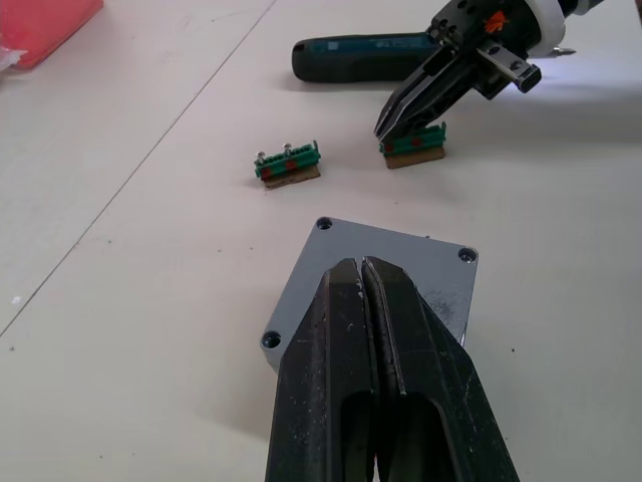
Let me know the depth of the electric screwdriver at [356, 56]. Answer in cm. -> approx. 33.1 cm
The lid at [438, 269] is how far from the camera (cm)? -> approx. 16.7 cm
what depth is point [541, 17] at
Answer in cm. -> approx. 23.4 cm
How far does the camera sit from point [158, 316] (cm)? -> approx. 23.9 cm
Point [586, 400] and point [279, 161]: which is further from the camera? -> point [279, 161]
Measure how far the electric screwdriver at [356, 56] and the lid at [438, 269] are from each other. Answer in cm. -> approx. 23.4 cm
